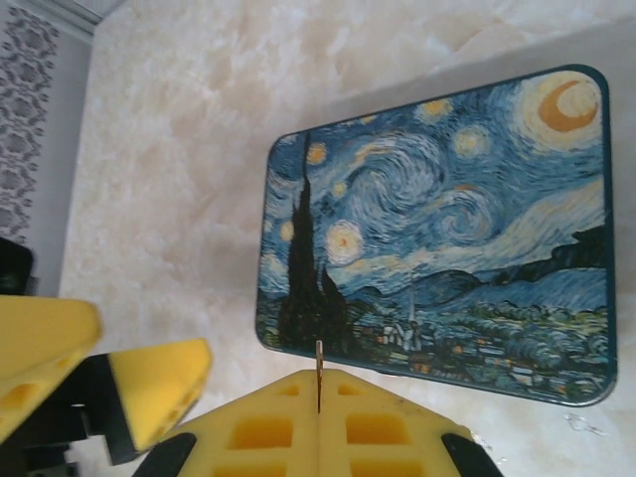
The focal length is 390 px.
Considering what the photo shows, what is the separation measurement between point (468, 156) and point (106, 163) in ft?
1.76

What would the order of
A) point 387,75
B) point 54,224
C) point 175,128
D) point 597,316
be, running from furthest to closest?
point 54,224, point 175,128, point 387,75, point 597,316

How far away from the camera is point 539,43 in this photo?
229 mm

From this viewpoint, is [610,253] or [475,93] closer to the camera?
[610,253]

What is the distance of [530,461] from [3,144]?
76.2 cm

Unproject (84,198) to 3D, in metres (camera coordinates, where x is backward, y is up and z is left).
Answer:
(-0.584, 0.067, 0.352)

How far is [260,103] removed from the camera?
1.217 ft

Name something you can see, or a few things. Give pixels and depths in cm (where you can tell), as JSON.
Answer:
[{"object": "painted tin", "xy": [437, 229], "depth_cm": 17.3}, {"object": "key", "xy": [320, 360]}]

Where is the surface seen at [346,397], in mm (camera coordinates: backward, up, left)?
(-76, -30, -5)

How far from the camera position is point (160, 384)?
0.21 metres

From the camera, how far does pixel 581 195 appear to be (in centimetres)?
14.2

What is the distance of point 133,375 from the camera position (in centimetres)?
21.6

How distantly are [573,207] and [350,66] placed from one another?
0.730 ft

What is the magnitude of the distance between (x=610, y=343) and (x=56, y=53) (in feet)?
2.73

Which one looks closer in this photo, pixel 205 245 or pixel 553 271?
pixel 553 271

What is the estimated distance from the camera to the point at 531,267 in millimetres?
149

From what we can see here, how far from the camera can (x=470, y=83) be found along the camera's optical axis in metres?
0.25

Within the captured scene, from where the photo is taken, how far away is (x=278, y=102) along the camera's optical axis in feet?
1.17
